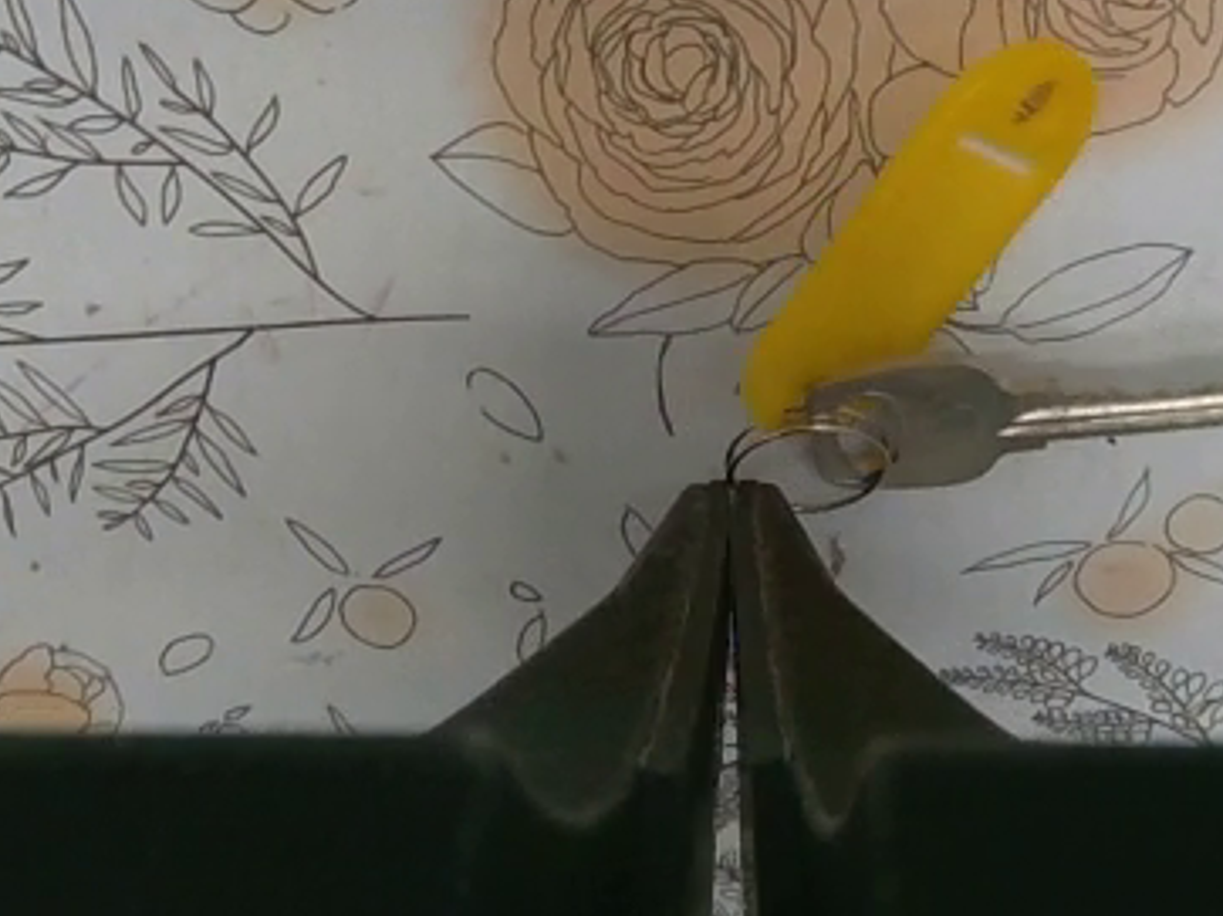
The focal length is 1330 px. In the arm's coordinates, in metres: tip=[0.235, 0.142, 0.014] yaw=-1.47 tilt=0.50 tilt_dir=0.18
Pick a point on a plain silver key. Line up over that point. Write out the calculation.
Plain silver key: pixel (930, 420)
Spot straight below the gripper: (730, 496)
Gap right in the picture ≈ 0.021 m
Gap up in the picture ≈ 0.013 m
Picture right, in the arm's axes = (cos(yaw), sin(yaw)) = (cos(-1.47), sin(-1.47)) = (0.101, -0.995)
Picture up, in the arm's axes = (-sin(yaw), cos(yaw)) = (0.995, 0.101)
Move = gap right * picture right + gap up * picture up = 0.021 * (0.101, -0.995) + 0.013 * (0.995, 0.101) = (0.015, -0.020) m
Goal = tip + move = (0.235, 0.142) + (0.015, -0.020) = (0.250, 0.122) m
Distance to move = sqrt(0.015^2 + (-0.020)^2) = 0.025 m
Already lined up (within 0.02 m)? 0.025 >= 0.02, so no
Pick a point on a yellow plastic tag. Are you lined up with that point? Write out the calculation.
Yellow plastic tag: pixel (998, 140)
Spot straight below the gripper: (730, 496)
Gap right in the picture ≈ 0.026 m
Gap up in the picture ≈ 0.043 m
Picture right, in the arm's axes = (cos(yaw), sin(yaw)) = (cos(-1.47), sin(-1.47)) = (0.101, -0.995)
Picture up, in the arm's axes = (-sin(yaw), cos(yaw)) = (0.995, 0.101)
Move = gap right * picture right + gap up * picture up = 0.026 * (0.101, -0.995) + 0.043 * (0.995, 0.101) = (0.045, -0.022) m
Goal = tip + move = (0.235, 0.142) + (0.045, -0.022) = (0.280, 0.120) m
Distance to move = sqrt(0.045^2 + (-0.022)^2) = 0.050 m
Lined up (within 0.02 m)? 0.050 >= 0.02, so no
